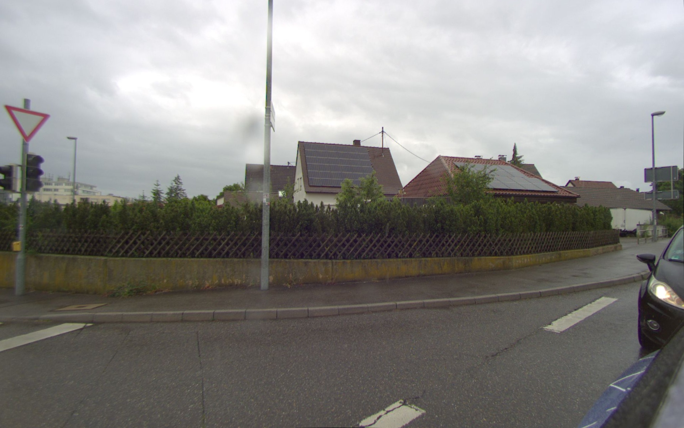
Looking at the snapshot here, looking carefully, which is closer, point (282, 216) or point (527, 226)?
point (282, 216)

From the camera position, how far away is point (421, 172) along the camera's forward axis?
23572mm

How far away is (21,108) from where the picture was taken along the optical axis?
7904mm

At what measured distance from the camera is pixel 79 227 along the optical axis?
844cm

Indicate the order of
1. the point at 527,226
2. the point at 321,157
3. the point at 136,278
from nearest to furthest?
the point at 136,278 → the point at 527,226 → the point at 321,157

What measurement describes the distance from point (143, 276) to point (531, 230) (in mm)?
10543

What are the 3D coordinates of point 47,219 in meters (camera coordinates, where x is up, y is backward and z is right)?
(-0.23, -8.80, -7.20)

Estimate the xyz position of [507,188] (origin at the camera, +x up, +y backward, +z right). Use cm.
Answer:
(109, -1869, 901)

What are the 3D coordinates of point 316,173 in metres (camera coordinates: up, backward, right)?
(3.15, -31.37, -1.82)

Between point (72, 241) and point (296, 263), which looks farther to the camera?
point (72, 241)

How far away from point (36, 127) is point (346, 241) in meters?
7.57

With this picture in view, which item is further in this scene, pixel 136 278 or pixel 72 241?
pixel 72 241

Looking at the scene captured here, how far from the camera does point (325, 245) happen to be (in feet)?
26.3

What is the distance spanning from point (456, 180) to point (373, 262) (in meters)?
7.93

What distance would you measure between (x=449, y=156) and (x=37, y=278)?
20423 mm

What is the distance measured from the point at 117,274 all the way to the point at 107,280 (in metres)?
0.28

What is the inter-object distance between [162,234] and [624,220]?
36431 millimetres

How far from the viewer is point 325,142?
3425 centimetres

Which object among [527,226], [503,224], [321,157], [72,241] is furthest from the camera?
[321,157]

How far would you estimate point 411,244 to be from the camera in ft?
29.3

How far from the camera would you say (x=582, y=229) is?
12435 mm

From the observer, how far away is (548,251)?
33.8 ft

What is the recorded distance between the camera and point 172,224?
27.0 feet
